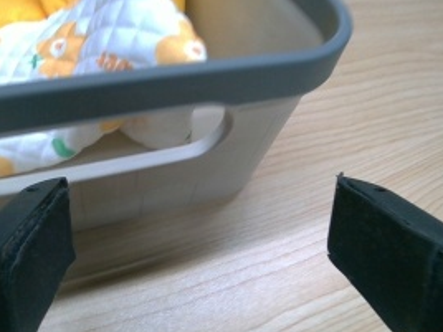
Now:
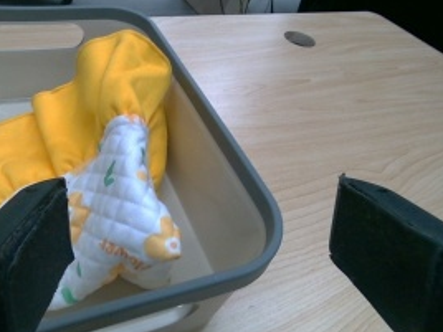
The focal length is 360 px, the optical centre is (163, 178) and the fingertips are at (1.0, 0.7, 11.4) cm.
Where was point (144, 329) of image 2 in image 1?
[157, 161]
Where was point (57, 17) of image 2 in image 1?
out of view
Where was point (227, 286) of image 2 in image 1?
[279, 85]
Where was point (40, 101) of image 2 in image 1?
out of view
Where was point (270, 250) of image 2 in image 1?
[335, 43]
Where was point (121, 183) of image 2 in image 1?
out of view
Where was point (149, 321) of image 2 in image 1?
[162, 153]
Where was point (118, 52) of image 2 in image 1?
out of view
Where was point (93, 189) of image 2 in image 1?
[90, 12]
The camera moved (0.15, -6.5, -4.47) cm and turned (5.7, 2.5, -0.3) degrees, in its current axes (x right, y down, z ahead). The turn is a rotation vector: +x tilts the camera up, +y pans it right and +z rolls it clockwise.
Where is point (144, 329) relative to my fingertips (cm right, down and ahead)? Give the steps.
In image 1: (157, 161)
Lens distortion: small
With the camera's turn undone = (157, 161) rotated by (-5.7, -2.5, 0.3) degrees = (141, 197)
Disparity in y = 197 - 329 = -132 px
Pixels from centre = 197 - 178 = 19 px
Depth = (focal length · move down - pixels from centre · move ahead) / disparity = (360 · (-6.5) - 19 · (-4.47)) / (-132) = (-2340 - (-84.93)) / (-132) = -2255.07 / (-132) = 17.1 cm
Right of the camera = (x - centre x) · depth / focal length = (144 - 163) · 17.1 / 360 = -0.9 cm
Down from the camera = (y - centre y) · depth / focal length = (329 - 178) · 17.1 / 360 = 7.2 cm
Offset = (right, down, depth) - fingertips = (-0.9, 7.2, 17.1) - (1.0, 0.7, 11.4) = (-1.9, 6.5, 5.7) cm
Would the fingertips close on that exact spot? no
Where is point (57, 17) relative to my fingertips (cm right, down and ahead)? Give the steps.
In image 1: out of view, so can't triangulate
Depth ≈ 30.2 cm
Right of the camera ≈ -9.0 cm
Down from the camera ≈ -13.7 cm
Offset = (right, down, depth) - fingertips = (-9.0, -13.7, 30.2) - (1.0, 0.7, 11.4) = (-10.0, -14.4, 18.8) cm
Would the fingertips close on that exact spot? no
